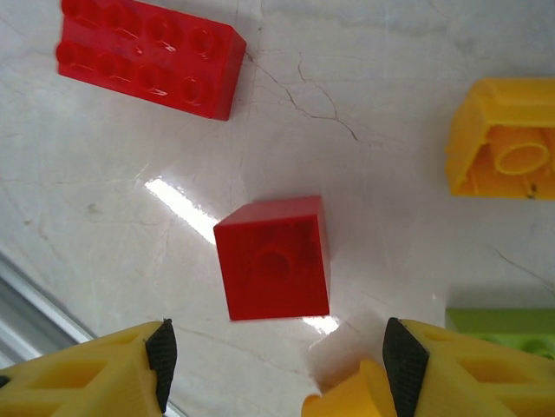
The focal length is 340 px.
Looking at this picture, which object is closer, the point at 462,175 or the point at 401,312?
the point at 462,175

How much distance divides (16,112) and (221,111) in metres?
0.101

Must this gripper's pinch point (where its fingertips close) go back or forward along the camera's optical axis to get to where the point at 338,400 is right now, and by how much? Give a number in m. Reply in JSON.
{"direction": "forward", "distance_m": 0.034}

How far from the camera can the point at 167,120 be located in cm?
14.2

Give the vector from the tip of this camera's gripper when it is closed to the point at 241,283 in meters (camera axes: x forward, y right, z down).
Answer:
(0.013, -0.011, -0.012)

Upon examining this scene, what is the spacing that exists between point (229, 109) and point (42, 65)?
0.284ft

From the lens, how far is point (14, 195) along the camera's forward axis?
0.532 ft

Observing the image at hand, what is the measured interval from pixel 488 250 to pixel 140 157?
147 mm

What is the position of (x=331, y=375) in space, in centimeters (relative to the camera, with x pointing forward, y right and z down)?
(15.2, 2.6, 7.4)

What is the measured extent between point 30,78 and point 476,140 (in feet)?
0.582

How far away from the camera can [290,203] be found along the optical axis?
0.412ft

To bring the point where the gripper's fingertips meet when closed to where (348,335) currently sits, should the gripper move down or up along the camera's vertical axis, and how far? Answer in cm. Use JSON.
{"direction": "down", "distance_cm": 1.9}

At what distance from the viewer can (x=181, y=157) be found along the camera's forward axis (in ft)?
0.473

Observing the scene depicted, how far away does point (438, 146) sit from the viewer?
12.6 cm

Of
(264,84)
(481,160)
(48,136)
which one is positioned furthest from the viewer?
(48,136)

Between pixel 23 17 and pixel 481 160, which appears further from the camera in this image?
pixel 23 17

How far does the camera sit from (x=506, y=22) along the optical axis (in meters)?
0.115

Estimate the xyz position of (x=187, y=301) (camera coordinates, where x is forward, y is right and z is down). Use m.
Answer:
(0.157, -0.040, 0.042)

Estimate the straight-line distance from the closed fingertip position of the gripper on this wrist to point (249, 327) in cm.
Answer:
6.5

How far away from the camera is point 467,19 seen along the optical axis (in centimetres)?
11.7

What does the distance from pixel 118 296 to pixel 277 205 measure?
9.5cm

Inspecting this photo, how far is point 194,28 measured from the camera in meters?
0.114

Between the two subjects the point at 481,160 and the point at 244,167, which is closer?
the point at 481,160

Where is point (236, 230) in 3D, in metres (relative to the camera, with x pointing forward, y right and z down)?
(0.103, -0.011, 0.006)

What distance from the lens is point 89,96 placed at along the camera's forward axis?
0.146 meters

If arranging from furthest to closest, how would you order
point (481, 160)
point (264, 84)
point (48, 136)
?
point (48, 136) → point (264, 84) → point (481, 160)

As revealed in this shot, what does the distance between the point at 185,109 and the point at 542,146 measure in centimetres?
11.2
